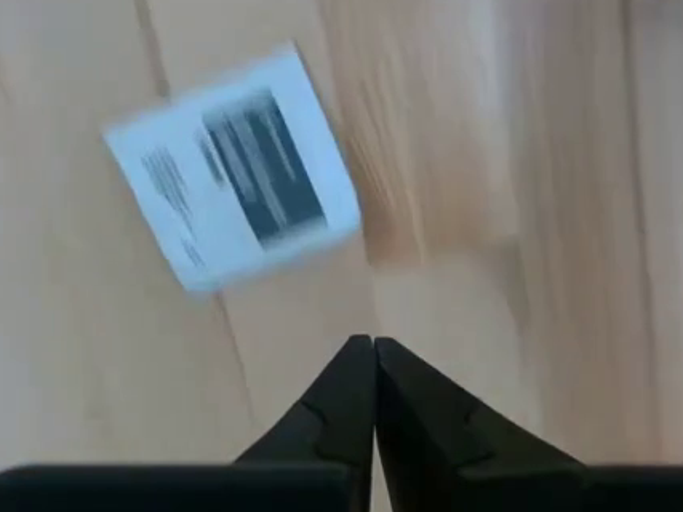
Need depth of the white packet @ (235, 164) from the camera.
140 millimetres.

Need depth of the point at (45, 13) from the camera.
133 millimetres.

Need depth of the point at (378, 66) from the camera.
135 millimetres.

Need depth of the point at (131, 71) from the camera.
135 millimetres.

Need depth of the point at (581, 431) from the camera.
157 millimetres.

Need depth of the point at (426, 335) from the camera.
150 millimetres.

